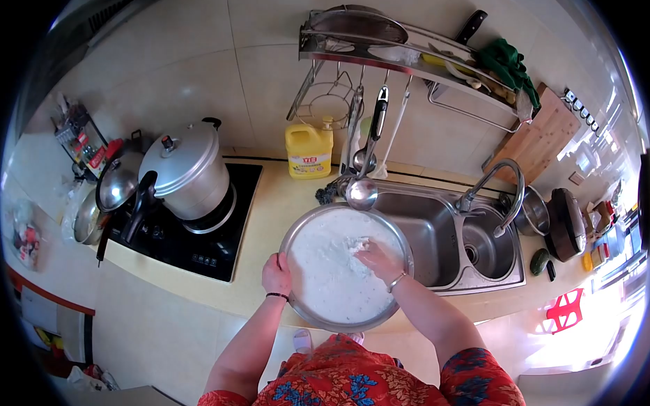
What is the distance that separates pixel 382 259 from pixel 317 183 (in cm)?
39.1

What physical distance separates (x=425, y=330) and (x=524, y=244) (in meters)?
0.784

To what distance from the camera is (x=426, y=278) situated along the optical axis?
0.781 meters

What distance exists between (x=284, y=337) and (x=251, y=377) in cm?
100.3

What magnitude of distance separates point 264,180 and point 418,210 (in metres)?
0.619

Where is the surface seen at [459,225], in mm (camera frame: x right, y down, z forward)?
(529, 87, 725)

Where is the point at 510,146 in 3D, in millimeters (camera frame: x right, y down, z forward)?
(665, -204, 535)

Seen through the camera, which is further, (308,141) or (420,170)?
(420,170)

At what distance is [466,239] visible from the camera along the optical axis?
0.860m

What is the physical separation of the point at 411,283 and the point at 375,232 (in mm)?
206

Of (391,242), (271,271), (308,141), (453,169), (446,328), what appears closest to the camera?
(446,328)

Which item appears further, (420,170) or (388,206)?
(388,206)

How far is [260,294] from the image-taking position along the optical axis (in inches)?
22.21

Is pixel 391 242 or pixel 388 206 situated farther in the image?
pixel 388 206

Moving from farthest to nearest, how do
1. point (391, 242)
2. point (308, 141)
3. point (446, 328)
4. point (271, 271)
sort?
point (308, 141)
point (391, 242)
point (271, 271)
point (446, 328)

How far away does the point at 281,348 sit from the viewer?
3.488 feet

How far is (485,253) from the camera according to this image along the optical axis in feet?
2.623

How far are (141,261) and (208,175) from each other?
493 mm

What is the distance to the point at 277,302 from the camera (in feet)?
1.341

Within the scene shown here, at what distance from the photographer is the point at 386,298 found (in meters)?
0.489

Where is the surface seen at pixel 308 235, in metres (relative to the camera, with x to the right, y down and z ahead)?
(-0.044, 0.085, 0.565)

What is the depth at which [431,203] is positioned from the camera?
794 mm

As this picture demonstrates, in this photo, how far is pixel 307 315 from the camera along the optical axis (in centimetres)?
45.5
